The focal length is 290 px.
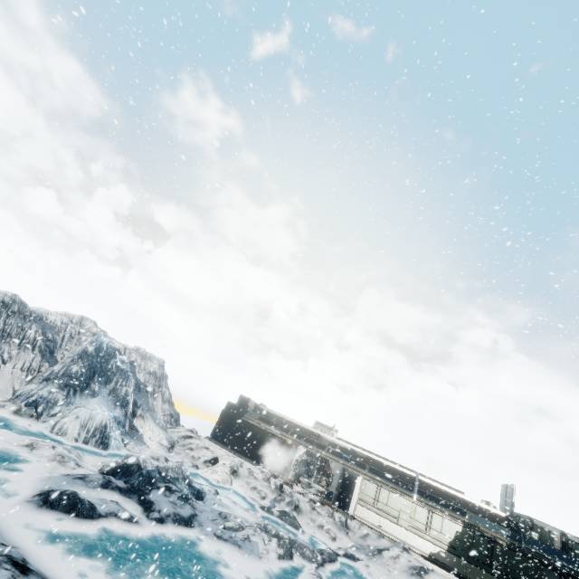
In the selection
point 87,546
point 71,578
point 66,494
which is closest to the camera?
point 71,578

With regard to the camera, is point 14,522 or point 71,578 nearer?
point 71,578

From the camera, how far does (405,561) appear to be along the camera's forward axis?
1708 cm

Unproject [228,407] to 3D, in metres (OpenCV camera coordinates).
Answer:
(-6.26, 12.10, 29.67)

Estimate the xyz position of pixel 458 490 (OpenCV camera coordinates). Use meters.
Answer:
(14.92, 17.80, 25.59)

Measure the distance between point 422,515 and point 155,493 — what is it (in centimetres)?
1875

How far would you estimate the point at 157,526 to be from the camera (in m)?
10.5

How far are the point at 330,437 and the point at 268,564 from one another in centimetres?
1725

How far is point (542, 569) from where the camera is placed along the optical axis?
17594 millimetres

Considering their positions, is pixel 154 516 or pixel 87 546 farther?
pixel 154 516

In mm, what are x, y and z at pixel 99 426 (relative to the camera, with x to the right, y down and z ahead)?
(-10398, 7520, 15883)

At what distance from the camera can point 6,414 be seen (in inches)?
564

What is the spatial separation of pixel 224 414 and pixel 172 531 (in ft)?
60.7

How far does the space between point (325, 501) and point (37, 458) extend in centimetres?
1900

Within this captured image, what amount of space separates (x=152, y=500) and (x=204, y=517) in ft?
8.47

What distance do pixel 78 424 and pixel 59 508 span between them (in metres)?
7.81

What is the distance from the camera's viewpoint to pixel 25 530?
7.67m

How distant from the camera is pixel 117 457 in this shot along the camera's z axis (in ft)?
52.2

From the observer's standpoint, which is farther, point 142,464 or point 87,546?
point 142,464

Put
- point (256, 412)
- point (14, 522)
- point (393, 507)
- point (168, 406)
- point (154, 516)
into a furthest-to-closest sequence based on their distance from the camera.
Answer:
1. point (256, 412)
2. point (168, 406)
3. point (393, 507)
4. point (154, 516)
5. point (14, 522)

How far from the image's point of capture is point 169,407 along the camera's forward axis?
26344 millimetres

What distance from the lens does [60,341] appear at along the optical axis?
71.6 feet

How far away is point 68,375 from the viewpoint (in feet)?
60.5
